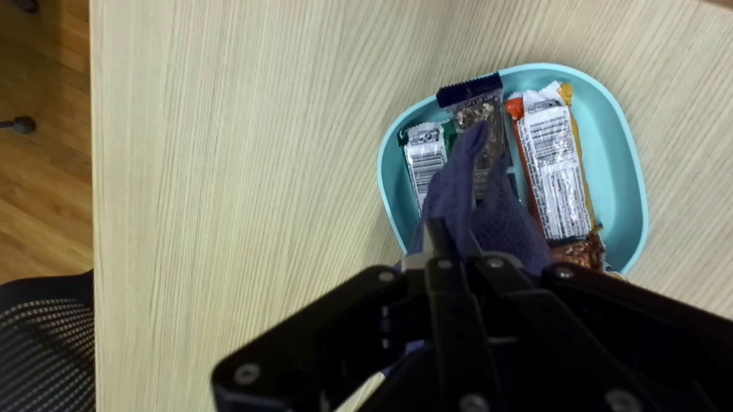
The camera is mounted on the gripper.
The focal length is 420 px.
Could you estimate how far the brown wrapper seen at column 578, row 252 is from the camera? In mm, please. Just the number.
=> 310
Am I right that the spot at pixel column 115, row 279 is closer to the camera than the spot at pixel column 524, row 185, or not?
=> No
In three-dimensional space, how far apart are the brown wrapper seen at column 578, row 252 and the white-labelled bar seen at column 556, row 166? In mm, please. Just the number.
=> 67
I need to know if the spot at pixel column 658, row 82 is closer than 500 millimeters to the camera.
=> Yes
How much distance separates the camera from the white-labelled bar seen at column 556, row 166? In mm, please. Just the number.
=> 298
